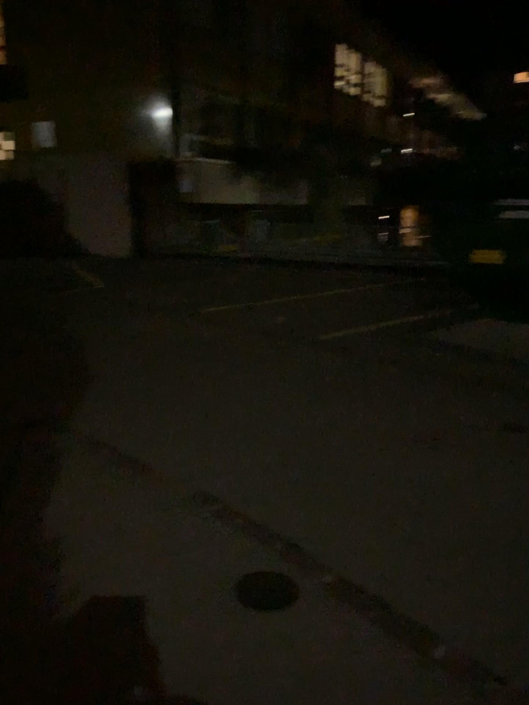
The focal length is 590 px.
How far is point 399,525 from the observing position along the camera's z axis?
9.86 ft

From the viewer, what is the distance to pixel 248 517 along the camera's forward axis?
9.98 feet

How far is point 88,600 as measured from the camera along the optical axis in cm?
232

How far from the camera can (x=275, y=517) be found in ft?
10.0

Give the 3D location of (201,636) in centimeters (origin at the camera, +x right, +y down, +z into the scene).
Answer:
(-23, 107, 217)

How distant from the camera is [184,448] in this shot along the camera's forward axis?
12.9ft

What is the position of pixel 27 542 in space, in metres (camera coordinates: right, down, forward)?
(-1.10, 0.92, 2.74)

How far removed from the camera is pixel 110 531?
9.33ft

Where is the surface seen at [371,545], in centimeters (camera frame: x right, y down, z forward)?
(52, 96, 282)

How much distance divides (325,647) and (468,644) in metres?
0.54

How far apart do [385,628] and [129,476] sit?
1782mm

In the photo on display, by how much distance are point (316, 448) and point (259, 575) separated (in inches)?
59.1

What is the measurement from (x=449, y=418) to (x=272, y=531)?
2303mm

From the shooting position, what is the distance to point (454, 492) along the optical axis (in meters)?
3.38

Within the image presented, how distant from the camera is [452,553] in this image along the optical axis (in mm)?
2770

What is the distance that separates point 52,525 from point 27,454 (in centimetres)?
105

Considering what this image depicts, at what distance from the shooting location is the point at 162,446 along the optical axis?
156 inches
